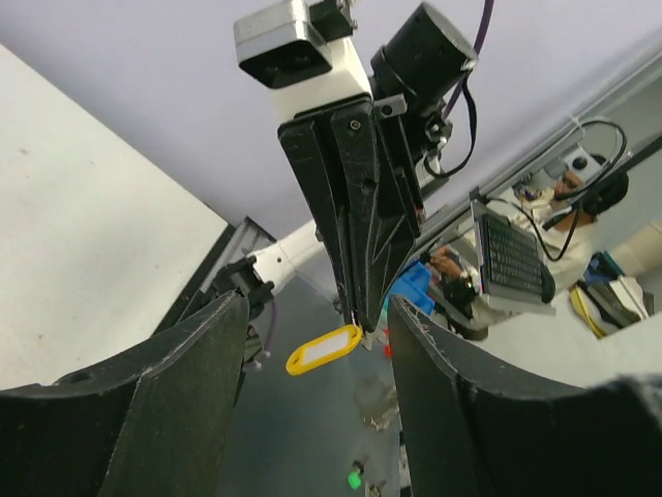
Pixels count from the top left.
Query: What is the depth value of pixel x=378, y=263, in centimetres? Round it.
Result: 24
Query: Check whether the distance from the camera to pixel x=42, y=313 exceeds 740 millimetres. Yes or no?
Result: No.
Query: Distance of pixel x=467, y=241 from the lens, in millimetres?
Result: 856
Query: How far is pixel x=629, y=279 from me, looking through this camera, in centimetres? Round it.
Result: 253
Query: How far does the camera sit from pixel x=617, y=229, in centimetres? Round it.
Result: 294
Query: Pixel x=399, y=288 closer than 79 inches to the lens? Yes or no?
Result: Yes.
